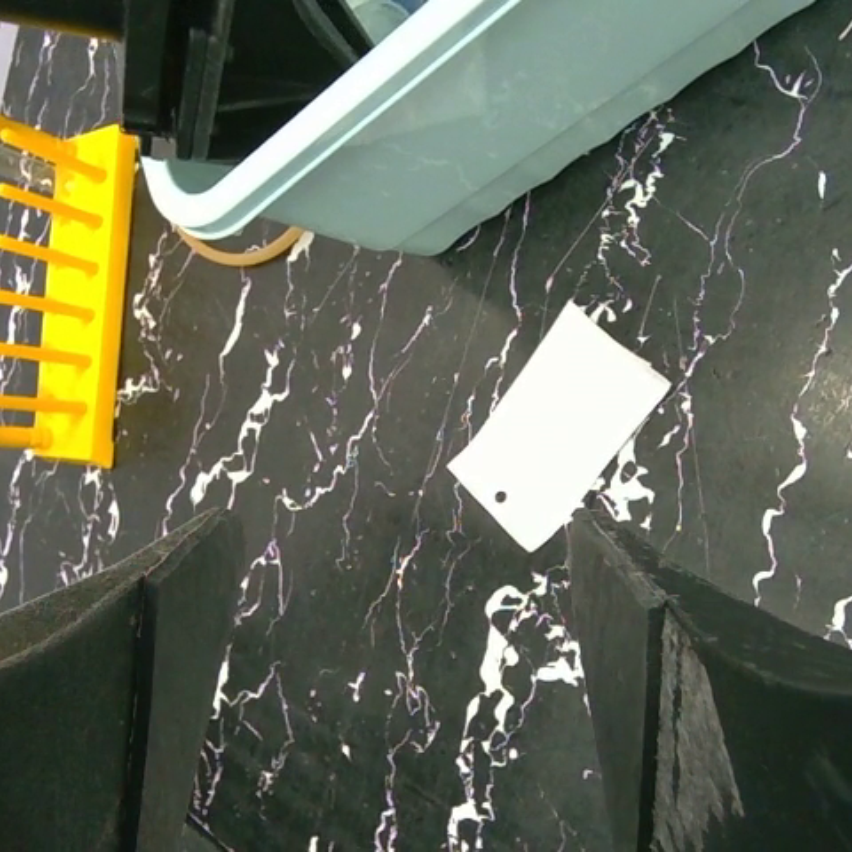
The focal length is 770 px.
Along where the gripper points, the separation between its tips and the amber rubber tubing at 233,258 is 295 mm.
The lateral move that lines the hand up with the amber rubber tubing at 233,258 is 113 mm to the left.
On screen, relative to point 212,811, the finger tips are higher.
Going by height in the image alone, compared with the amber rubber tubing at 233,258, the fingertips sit lower.
